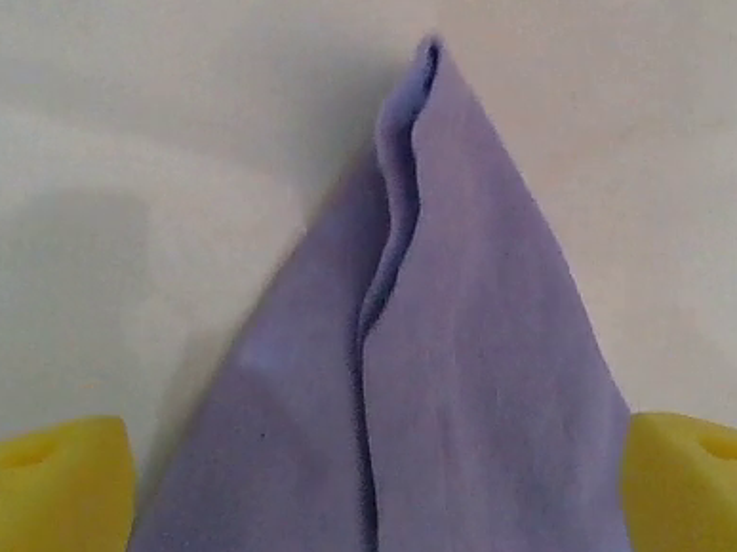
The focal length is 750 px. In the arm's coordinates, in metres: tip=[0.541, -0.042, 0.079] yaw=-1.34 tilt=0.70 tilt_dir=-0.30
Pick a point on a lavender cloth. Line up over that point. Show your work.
Lavender cloth: pixel (398, 455)
Where the gripper would land: (265, 395)
Error right in the picture ≈ 0.028 m
Error up in the picture ≈ -0.014 m
Picture right, in the arm's axes = (cos(yaw), sin(yaw)) = (cos(-1.34), sin(-1.34)) = (0.229, -0.973)
Picture up, in the arm's axes = (-sin(yaw), cos(yaw)) = (0.973, 0.229)
Move = error right × picture right + error up × picture up = 0.028 × (0.229, -0.973) + (-0.014) × (0.973, 0.229) = (-0.007, -0.030) m
Target = tip + move = (0.541, -0.042) + (-0.007, -0.030) = (0.534, -0.072) m
Distance to move = √((-0.007)² + (-0.030)²) = 0.031 m
Already lined up (within 0.02 m)? 0.031 ≥ 0.02, so no
